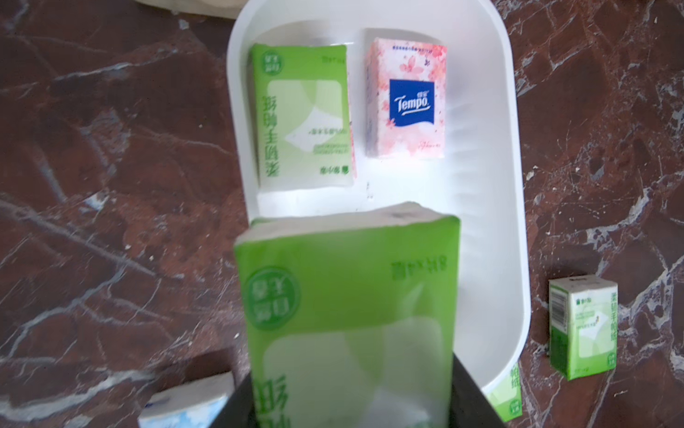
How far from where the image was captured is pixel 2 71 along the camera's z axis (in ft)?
0.614

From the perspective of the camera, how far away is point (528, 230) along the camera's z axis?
0.897 ft

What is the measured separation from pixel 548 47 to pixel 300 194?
246 millimetres

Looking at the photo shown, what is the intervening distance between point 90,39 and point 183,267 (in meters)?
0.146

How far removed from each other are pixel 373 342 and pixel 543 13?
31.0 centimetres

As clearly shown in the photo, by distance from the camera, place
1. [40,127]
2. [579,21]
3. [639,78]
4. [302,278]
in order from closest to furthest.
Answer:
[302,278], [40,127], [579,21], [639,78]

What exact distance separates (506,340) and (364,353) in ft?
0.600

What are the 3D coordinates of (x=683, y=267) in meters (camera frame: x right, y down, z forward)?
(0.364, 0.052, 0.318)

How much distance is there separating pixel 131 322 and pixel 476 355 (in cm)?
23.5

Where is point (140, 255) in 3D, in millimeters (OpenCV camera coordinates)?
(-132, 24, 216)

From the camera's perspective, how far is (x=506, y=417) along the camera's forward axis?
0.257m

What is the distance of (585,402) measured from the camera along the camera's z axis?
311mm

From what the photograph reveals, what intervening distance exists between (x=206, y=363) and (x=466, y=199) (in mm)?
220

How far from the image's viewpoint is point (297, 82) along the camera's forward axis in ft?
0.529

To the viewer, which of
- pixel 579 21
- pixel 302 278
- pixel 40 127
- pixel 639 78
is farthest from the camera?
pixel 639 78

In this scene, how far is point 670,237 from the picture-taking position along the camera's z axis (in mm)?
309

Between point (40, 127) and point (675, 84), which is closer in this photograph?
point (40, 127)

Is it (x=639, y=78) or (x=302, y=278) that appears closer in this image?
(x=302, y=278)

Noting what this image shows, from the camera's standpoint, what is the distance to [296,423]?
7.1cm

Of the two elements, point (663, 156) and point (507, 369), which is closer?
point (507, 369)

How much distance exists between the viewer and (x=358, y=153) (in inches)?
9.01

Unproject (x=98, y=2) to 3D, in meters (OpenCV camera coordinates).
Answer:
(-0.150, -0.123, 0.190)

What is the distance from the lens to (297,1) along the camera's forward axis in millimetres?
161
